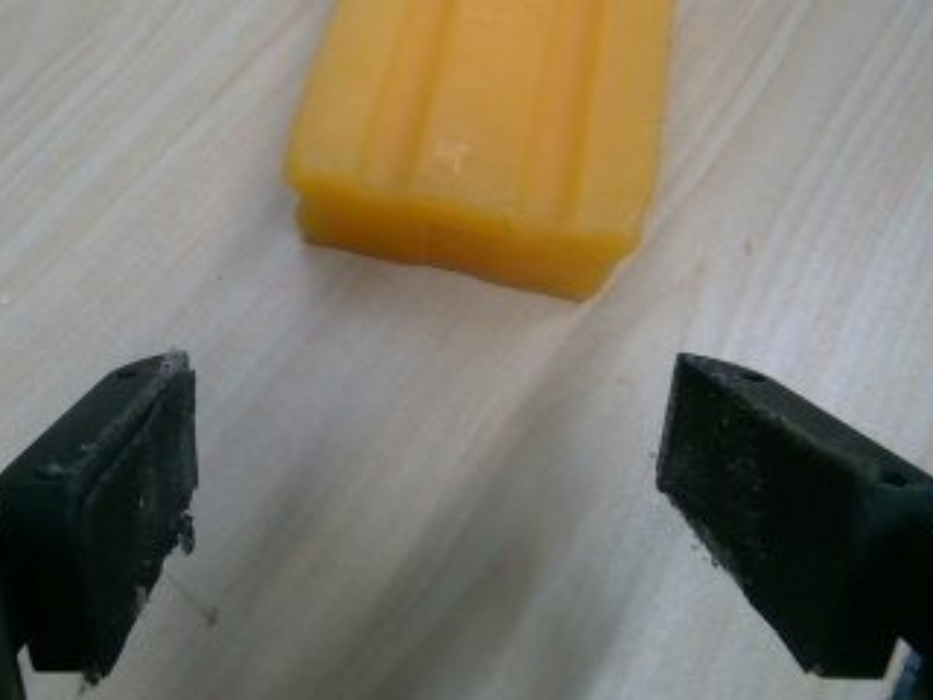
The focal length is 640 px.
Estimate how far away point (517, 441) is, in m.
0.14
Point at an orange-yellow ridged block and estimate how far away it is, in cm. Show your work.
Pixel: (473, 153)
Edges: (297, 114), (657, 154)
Size in pixels = √((657 − 297)² + (154 − 114)²) = 362 px
Real size ≈ 7.0 cm
Depth = focal length × real size / size in pixels = 640 × 7.0 / 362 = 12.4 cm
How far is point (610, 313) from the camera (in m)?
0.14
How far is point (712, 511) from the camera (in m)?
0.09
